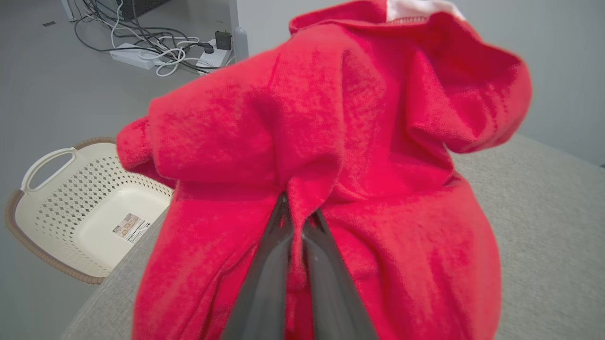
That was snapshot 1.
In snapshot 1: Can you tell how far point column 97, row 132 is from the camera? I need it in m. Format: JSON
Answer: {"answer_m": 0.707}
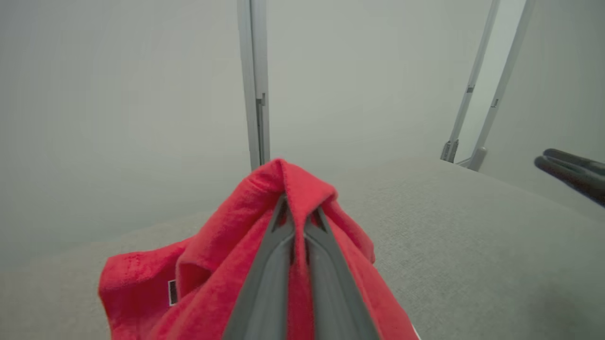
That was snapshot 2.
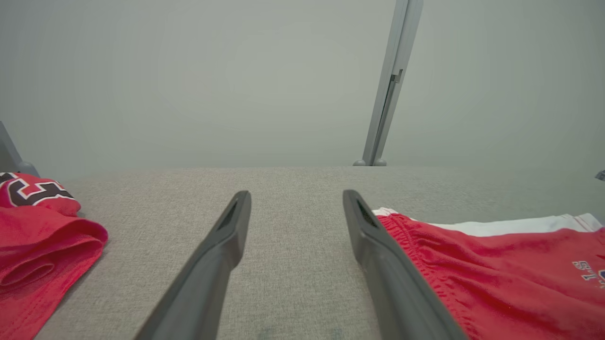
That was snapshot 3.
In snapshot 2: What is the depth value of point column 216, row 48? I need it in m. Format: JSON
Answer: {"answer_m": 0.522}
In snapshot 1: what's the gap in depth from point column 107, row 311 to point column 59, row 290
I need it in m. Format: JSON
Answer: {"answer_m": 0.294}
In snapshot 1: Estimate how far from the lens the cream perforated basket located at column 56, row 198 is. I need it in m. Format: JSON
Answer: {"answer_m": 0.461}
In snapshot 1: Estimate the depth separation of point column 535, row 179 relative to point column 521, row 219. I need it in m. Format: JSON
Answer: {"answer_m": 0.032}
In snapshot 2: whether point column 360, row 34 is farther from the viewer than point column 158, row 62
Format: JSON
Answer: {"answer": true}
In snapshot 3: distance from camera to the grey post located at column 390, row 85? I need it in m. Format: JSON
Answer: {"answer_m": 0.629}
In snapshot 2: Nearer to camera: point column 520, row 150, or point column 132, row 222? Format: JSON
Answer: {"answer": "point column 132, row 222"}
